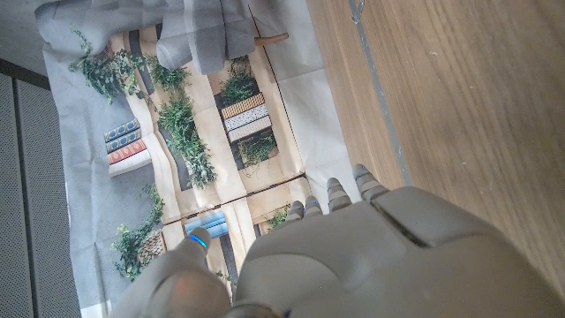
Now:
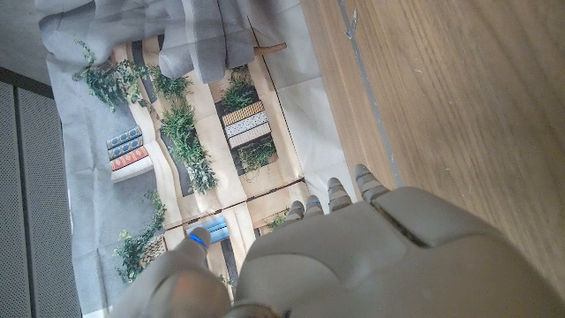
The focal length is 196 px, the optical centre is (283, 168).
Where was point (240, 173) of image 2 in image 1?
[240, 168]
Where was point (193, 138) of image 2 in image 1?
[192, 131]
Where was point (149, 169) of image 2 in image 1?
[147, 162]
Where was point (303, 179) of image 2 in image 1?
[304, 175]
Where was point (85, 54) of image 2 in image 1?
[81, 44]
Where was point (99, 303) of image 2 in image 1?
[97, 297]
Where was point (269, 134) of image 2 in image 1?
[270, 128]
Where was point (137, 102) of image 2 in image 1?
[134, 93]
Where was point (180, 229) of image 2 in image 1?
[179, 224]
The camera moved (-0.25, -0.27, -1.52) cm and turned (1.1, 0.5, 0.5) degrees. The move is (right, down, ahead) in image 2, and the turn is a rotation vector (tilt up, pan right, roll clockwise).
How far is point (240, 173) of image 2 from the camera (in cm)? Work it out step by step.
In image 1: (240, 168)
Lens distortion: small
Without the rotation = (240, 168) rotated by (-1.1, -0.5, -0.5) degrees = (238, 172)
Disparity in x = 238 − 240 = -2 px, too small to triangulate
Estimated depth ≈ 55.9 cm
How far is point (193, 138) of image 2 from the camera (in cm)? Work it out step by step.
In image 1: (192, 131)
Lens distortion: small
Without the rotation = (192, 131) rotated by (-1.1, -0.5, -0.5) degrees = (190, 136)
Disparity in x = 190 − 193 = -3 px, too small to triangulate
Estimated depth ≈ 56.4 cm
